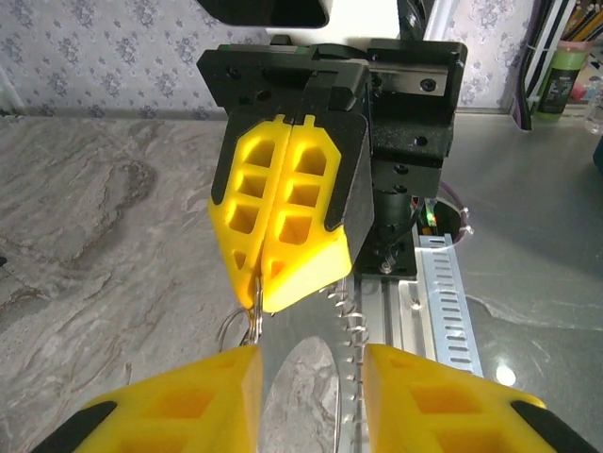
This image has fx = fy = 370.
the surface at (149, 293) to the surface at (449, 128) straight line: 37 cm
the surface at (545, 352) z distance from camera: 34 cm
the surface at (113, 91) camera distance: 75 cm
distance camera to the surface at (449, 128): 14 cm
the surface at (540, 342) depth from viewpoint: 35 cm
